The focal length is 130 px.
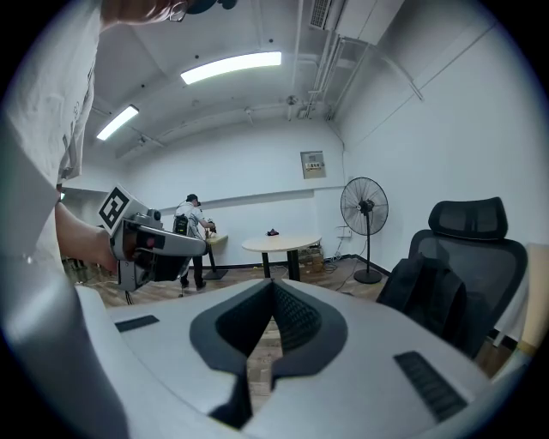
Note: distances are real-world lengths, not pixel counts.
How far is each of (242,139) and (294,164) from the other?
1176mm

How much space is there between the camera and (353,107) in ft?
5.301

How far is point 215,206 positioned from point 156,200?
1.619 meters

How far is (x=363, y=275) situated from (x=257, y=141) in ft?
9.651

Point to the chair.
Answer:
(480,249)

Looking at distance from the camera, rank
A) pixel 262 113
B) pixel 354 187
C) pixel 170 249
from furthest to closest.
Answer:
pixel 262 113, pixel 354 187, pixel 170 249

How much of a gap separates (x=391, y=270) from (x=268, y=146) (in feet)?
9.576

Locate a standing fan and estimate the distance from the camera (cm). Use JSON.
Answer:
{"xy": [364, 211], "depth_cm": 153.0}

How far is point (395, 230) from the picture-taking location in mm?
1309

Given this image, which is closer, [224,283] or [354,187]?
[354,187]

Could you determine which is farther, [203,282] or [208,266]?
[208,266]

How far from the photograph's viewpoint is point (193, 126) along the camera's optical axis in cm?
213.6

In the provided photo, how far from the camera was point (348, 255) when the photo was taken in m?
2.353

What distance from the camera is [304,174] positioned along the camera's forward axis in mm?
2360

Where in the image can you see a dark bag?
[432,303]

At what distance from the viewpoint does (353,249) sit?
2.338 meters

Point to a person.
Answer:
(190, 227)

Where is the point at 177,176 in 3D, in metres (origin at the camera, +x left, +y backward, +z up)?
(2.144, -2.387, 0.875)

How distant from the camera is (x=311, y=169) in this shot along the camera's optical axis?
2356mm

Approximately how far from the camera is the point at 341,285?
152.9 centimetres

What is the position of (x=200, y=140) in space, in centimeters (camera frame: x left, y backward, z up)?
(165.0, -236.8, 166.2)
